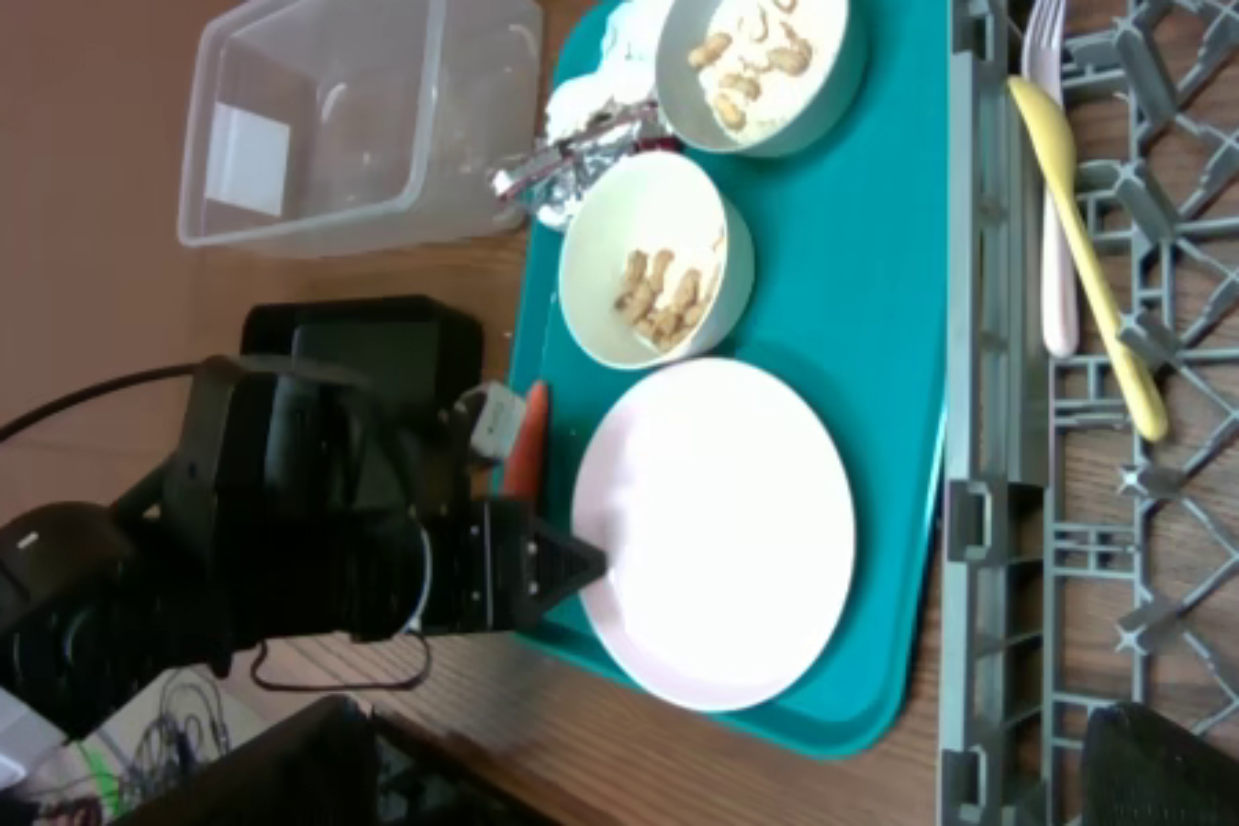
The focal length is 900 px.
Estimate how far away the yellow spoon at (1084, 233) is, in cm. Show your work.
True size ≈ 14.9 cm
Edge pixels: (1030, 85), (1161, 438)
Size in pixels = √((1161 − 1030)² + (438 − 85)²) = 377 px
Distance from the camera = focal length × true size / size in pixels = 900 × 14.9 / 377 = 35.6 cm
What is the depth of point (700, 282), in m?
0.51
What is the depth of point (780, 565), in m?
0.47
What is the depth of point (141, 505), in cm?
36.6
